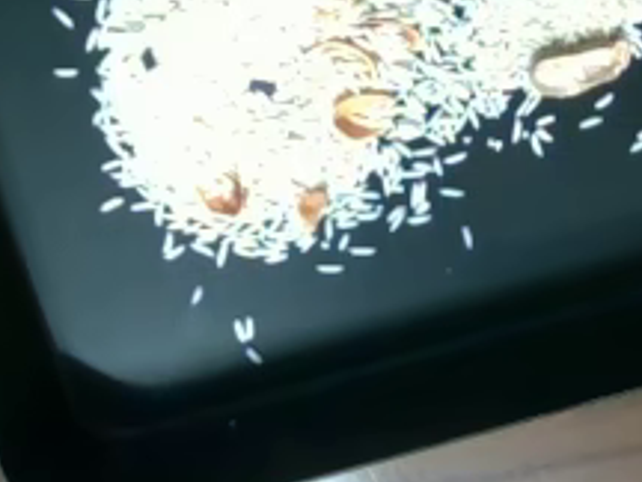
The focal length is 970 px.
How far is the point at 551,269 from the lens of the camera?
0.28m

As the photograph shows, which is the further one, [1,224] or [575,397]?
[1,224]

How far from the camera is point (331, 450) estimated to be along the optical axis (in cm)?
25.8

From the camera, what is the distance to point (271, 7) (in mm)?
254

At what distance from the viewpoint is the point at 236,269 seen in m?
0.28

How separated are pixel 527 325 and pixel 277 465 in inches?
3.23

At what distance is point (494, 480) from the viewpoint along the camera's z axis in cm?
29.5

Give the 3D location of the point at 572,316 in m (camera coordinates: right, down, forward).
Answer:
(0.072, 0.021, 0.280)

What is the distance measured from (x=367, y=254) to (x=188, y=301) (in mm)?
53

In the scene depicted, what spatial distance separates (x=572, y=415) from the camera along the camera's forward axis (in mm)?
291

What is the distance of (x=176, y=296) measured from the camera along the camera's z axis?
277 mm

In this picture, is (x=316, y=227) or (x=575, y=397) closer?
(x=575, y=397)

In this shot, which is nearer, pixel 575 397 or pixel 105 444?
pixel 575 397

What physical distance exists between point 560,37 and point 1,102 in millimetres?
154

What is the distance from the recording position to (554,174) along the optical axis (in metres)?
0.27

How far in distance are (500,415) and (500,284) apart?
43mm

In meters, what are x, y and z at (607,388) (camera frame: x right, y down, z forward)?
(0.072, 0.037, 0.247)

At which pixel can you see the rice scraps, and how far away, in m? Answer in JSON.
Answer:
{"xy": [373, 16], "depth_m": 0.257}
